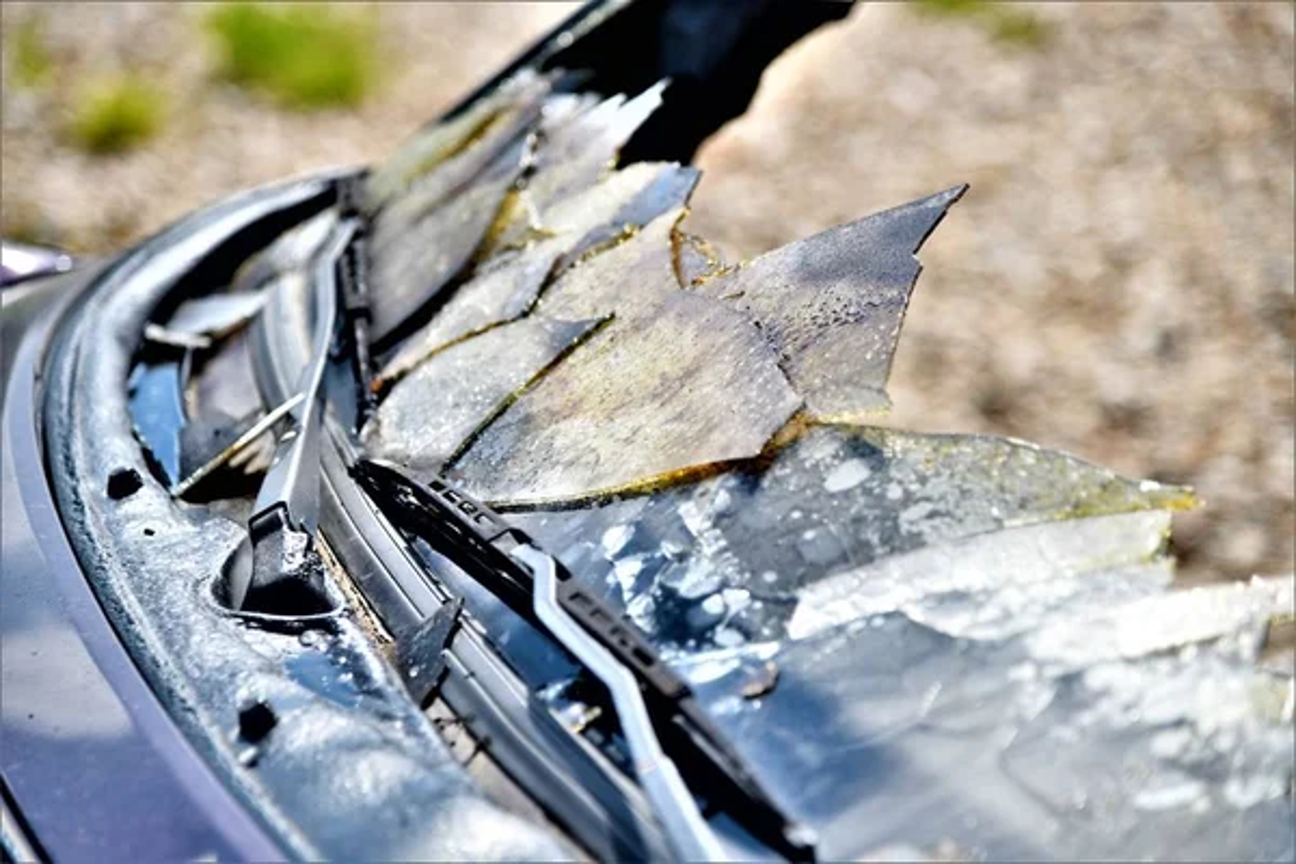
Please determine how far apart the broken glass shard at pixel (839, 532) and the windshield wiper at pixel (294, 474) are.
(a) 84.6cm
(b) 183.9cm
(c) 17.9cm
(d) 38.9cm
(d) 38.9cm
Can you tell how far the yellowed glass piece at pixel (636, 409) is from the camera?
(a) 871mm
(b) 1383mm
(b) 1383mm
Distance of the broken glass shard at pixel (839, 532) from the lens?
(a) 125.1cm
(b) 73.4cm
(a) 125.1cm
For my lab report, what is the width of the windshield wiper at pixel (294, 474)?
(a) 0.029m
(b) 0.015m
(a) 0.029m
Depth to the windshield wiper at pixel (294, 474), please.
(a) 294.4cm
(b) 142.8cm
(b) 142.8cm
